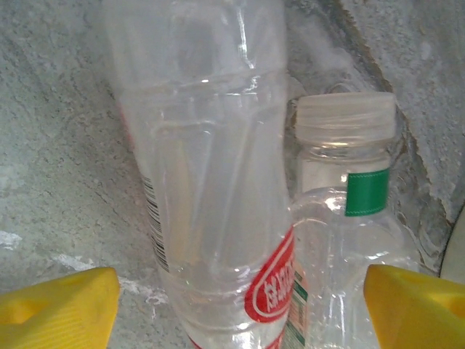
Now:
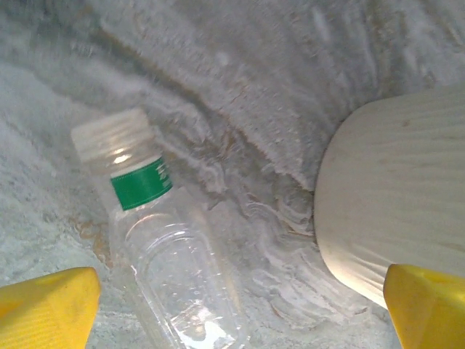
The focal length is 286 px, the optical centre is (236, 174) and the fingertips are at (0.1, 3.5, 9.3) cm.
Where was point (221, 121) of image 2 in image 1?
[402, 125]
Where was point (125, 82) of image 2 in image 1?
[331, 55]
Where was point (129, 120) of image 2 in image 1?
[382, 109]
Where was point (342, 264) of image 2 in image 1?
out of view
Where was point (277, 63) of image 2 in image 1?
out of view
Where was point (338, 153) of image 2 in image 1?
out of view
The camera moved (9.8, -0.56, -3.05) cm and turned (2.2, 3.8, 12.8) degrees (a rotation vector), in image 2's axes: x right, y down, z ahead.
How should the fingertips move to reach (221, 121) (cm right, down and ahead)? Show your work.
Same point in image 1: (402, 125)
Lens distortion: small
Without the rotation = (402, 125) rotated by (-2.2, -3.8, -12.8) degrees = (364, 106)
Disparity in x = 364 - 221 = 143 px
Pixels from centre = 364 - 236 = 128 px
Depth = (focal length · move right - pixels from centre · move ahead) / disparity = (286 · 9.8 - 128 · (-3.05)) / 143 = (2802.8 - (-390.4)) / 143 = 3193.2 / 143 = 22.3 cm
Right of the camera = (x - centre x) · depth / focal length = (221 - 236) · 22.3 / 286 = -1.2 cm
Down from the camera = (y - centre y) · depth / focal length = (121 - 174) · 22.3 / 286 = -4.1 cm
Offset = (right, down, depth) - fingertips = (-1.2, -4.1, 22.3) - (0.1, 3.5, 9.3) = (-1.3, -7.6, 13.0) cm
Between the fingers? no
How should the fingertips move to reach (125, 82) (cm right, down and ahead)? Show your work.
Same point in image 1: (331, 55)
Lens distortion: small
Without the rotation = (331, 55) rotated by (-2.2, -3.8, -12.8) degrees = (283, 54)
Disparity in x = 283 - 125 = 158 px
Pixels from centre = 283 - 236 = 47 px
Depth = (focal length · move right - pixels from centre · move ahead) / disparity = (286 · 9.8 - 47 · (-3.05)) / 158 = (2802.8 - (-143.35)) / 158 = 2946.15 / 158 = 18.6 cm
Right of the camera = (x - centre x) · depth / focal length = (125 - 236) · 18.6 / 286 = -7.2 cm
Down from the camera = (y - centre y) · depth / focal length = (82 - 174) · 18.6 / 286 = -6.0 cm
Offset = (right, down, depth) - fingertips = (-7.2, -6.0, 18.6) - (0.1, 3.5, 9.3) = (-7.3, -9.5, 9.3) cm
Between the fingers? no
